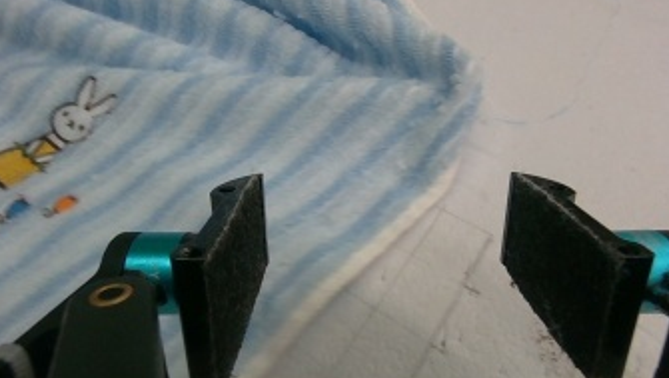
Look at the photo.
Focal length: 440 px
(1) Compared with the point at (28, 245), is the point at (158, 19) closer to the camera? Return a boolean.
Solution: false
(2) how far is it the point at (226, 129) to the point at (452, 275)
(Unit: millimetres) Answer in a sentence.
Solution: That's roughly 107 millimeters.
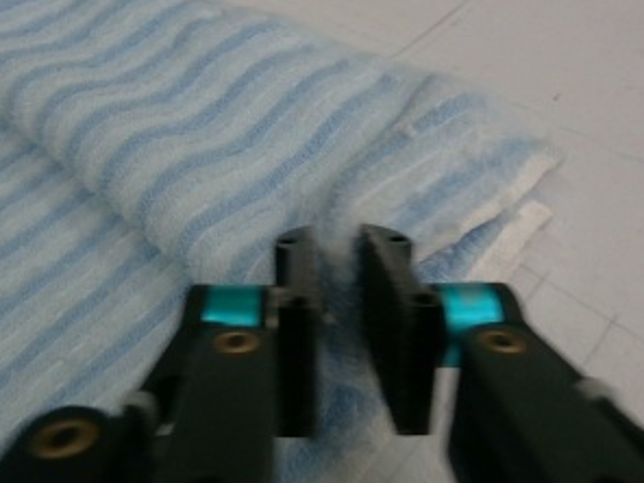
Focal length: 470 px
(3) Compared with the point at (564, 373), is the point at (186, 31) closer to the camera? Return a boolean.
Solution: false
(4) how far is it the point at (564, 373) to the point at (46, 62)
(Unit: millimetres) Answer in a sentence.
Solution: That's roughly 197 millimeters.
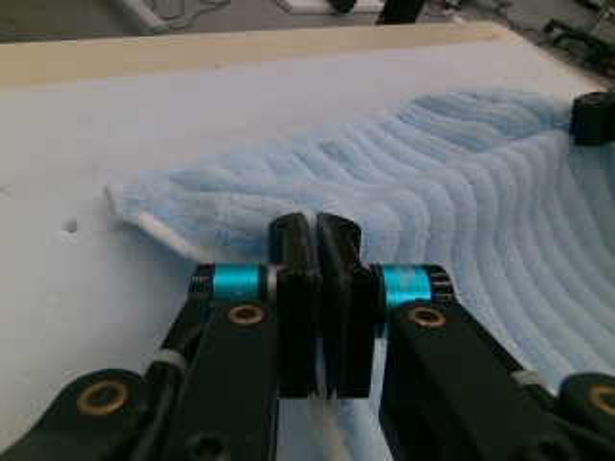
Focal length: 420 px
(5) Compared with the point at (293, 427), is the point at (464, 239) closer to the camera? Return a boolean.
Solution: false
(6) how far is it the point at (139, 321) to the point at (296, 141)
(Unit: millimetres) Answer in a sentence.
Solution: That's roughly 127 millimeters.
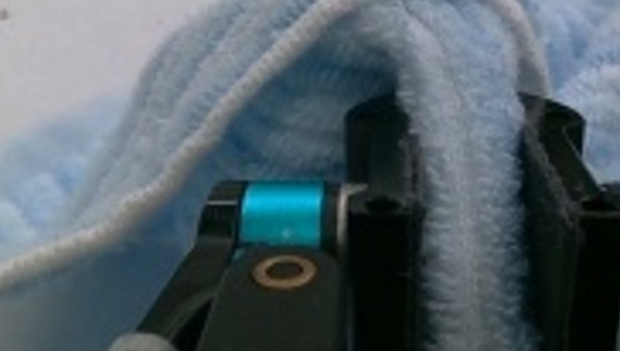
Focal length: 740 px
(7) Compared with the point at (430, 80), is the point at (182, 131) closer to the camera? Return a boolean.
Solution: false
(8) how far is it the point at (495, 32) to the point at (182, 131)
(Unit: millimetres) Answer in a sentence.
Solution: That's roughly 55 millimeters.
